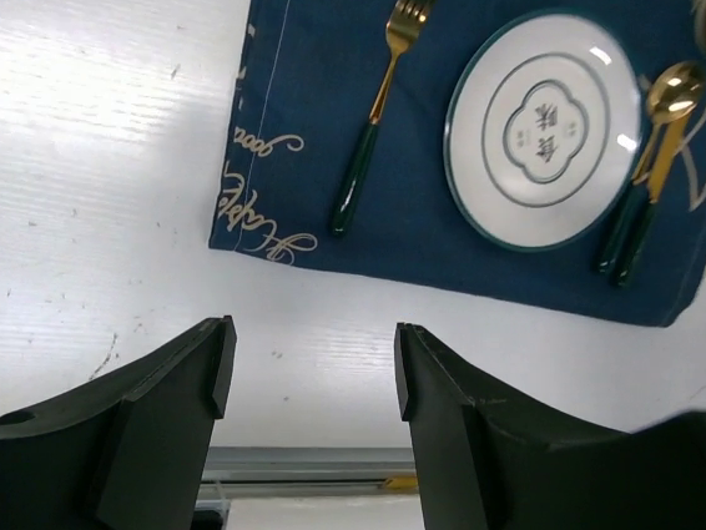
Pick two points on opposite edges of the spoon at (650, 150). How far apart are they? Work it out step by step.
Real size ≈ 18.6 cm
Opposite edges: (601, 272), (687, 63)
Size in the image = √((687 − 601)² + (272 − 63)²) = 226 px
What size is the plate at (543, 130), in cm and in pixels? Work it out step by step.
Real size ≈ 17.9 cm
Opposite edges: (504, 244), (581, 16)
Size in the image = √((581 − 504)² + (244 − 16)²) = 241 px
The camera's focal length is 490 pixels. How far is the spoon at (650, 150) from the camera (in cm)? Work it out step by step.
Distance from the camera = focal length × real size ÷ size in the image = 490 × 18.6 ÷ 226 = 40.3 cm
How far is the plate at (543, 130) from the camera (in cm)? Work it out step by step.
Distance from the camera = focal length × real size ÷ size in the image = 490 × 17.9 ÷ 241 = 36.4 cm
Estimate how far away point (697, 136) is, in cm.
43.4
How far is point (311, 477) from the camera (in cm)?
42.4
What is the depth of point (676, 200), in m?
0.446
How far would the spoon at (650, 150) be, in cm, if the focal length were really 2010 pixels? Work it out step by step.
Distance from the camera = focal length × real size ÷ size in the image = 2010 × 18.6 ÷ 226 = 165.4 cm
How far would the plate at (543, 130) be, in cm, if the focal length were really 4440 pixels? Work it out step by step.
Distance from the camera = focal length × real size ÷ size in the image = 4440 × 17.9 ÷ 241 = 329.8 cm
